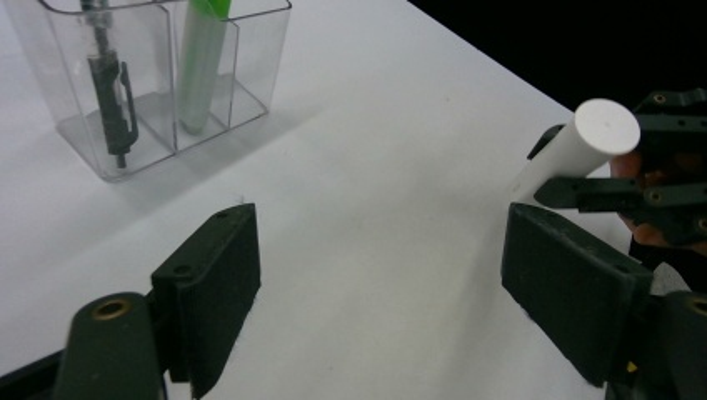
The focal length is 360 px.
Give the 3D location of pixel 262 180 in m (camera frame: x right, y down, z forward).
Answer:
(-0.061, -0.013, 0.244)

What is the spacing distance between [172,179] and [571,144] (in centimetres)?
22.5

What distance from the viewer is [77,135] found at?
7.72 inches

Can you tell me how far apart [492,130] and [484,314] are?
21.3 cm

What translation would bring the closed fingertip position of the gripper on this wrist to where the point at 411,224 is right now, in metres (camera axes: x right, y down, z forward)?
(0.032, 0.010, 0.150)

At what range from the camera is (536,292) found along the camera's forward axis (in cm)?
8.6

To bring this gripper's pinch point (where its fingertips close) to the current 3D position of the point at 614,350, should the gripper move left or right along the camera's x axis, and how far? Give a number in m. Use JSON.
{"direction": "right", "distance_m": 0.039}

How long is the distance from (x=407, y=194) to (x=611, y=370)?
0.215 meters

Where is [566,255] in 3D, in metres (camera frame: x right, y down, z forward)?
(0.045, 0.012, 0.077)

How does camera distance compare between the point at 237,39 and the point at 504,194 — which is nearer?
the point at 237,39

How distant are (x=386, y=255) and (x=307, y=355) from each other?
0.082 m

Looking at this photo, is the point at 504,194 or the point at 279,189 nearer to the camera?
the point at 279,189

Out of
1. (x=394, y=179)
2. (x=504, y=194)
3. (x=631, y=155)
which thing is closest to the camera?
(x=631, y=155)

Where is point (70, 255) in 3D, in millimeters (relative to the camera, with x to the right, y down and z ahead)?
(-140, 27, 178)

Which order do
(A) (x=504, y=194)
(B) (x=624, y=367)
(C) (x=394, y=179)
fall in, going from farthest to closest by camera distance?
(A) (x=504, y=194) → (C) (x=394, y=179) → (B) (x=624, y=367)

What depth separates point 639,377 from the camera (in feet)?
0.213

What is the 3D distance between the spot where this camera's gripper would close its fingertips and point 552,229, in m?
0.048

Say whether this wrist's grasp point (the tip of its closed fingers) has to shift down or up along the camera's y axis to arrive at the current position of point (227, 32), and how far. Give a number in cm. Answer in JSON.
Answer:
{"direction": "up", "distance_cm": 9.8}

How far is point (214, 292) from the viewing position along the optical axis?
0.235 feet

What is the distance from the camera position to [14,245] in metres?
0.172

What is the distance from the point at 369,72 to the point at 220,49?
0.199m

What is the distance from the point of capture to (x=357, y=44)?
1.302 feet

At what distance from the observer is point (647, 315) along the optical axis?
0.065m

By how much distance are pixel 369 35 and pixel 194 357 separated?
0.416 meters

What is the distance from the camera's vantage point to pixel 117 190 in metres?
0.206

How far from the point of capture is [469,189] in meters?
0.308

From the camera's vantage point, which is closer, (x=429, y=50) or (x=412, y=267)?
(x=412, y=267)
